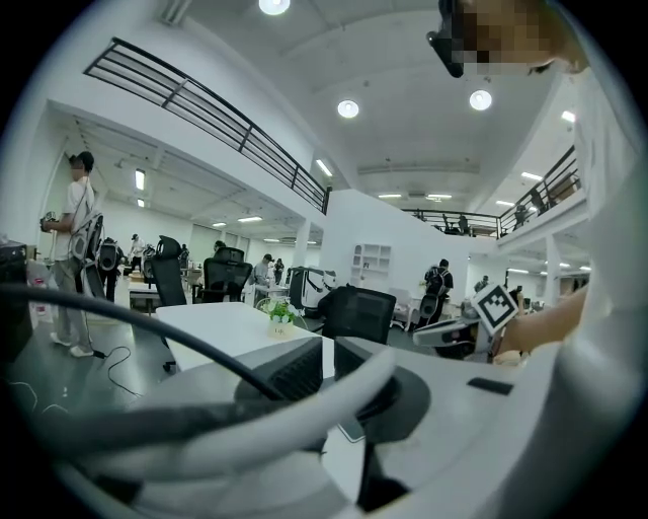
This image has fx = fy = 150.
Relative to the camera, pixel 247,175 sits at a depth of two hundred thirty-two centimetres.
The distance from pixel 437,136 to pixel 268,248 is seven hundred seventy-one centimetres.
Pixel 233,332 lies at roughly sixty centimetres from the camera.
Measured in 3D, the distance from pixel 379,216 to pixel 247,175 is three hundred seventeen centimetres.
